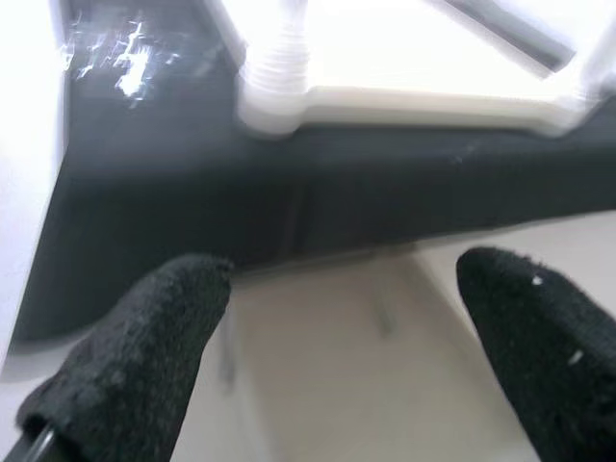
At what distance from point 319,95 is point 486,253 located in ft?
0.84

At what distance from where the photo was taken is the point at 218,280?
0.313 ft

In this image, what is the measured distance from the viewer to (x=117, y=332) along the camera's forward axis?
6.2cm

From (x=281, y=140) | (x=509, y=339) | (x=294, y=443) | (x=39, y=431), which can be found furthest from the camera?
(x=294, y=443)

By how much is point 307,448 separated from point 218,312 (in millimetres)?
892

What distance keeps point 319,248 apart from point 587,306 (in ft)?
0.93

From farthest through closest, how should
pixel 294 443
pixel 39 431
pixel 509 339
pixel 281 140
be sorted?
pixel 294 443 → pixel 281 140 → pixel 509 339 → pixel 39 431

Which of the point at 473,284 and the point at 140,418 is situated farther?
the point at 473,284

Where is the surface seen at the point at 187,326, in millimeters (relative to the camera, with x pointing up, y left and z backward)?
(-18, 24, -75)

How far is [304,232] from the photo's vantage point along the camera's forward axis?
1.083 feet

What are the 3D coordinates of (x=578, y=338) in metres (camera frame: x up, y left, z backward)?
(-0.016, -0.042, -0.062)

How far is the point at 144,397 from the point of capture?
60 mm

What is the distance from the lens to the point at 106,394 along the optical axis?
0.181ft

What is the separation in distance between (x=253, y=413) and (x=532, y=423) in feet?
3.00

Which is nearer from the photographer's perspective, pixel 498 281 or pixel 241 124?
pixel 498 281

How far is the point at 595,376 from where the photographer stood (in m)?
0.06

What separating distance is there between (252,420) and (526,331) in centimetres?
91.5

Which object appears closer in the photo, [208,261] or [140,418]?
[140,418]

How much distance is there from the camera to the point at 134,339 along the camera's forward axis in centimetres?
6.2

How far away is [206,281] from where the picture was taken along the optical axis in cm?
8.9

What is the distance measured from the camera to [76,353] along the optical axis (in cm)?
6.0

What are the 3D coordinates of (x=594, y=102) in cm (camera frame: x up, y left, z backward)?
(15.9, -34.1, -46.8)
